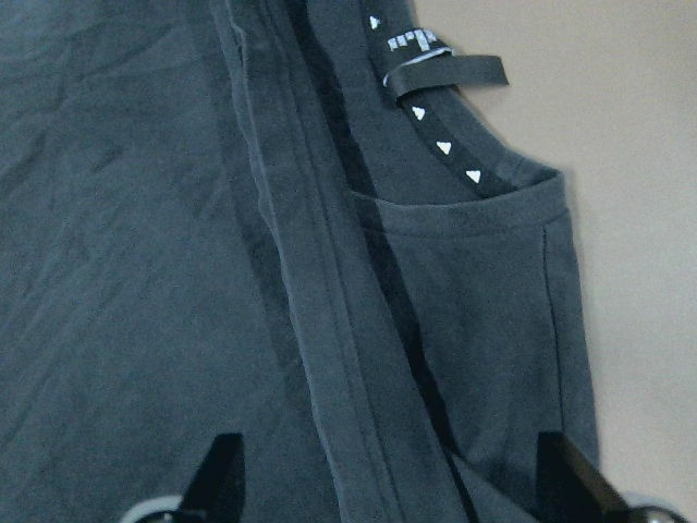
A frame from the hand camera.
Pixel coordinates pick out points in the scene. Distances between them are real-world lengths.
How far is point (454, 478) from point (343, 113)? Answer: approximately 7.6 inches
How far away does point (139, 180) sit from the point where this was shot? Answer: approximately 11.5 inches
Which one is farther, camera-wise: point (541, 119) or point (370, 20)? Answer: point (370, 20)
